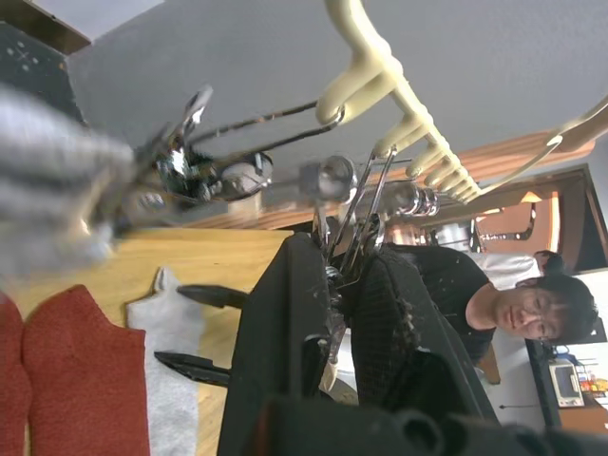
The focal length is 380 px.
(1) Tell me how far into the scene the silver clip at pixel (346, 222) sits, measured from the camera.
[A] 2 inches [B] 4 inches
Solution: B
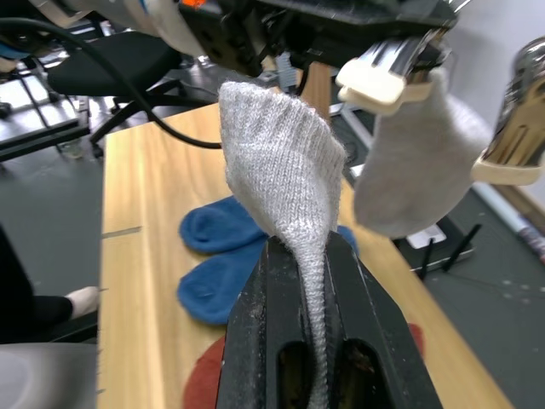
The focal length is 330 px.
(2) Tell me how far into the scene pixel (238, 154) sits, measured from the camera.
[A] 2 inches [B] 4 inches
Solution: B
